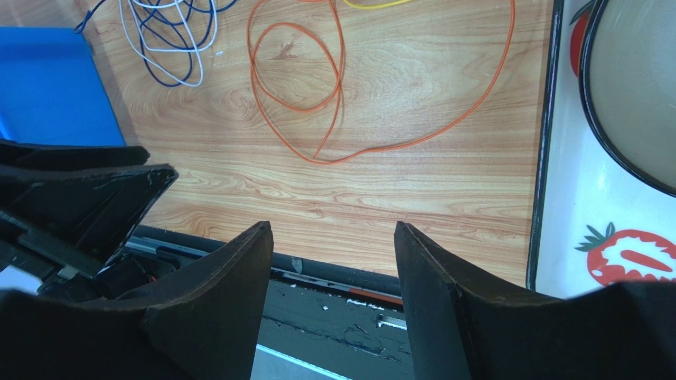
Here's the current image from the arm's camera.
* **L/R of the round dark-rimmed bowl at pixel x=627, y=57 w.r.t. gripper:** right
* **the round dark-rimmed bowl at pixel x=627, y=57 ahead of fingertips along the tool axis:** 5.5 centimeters
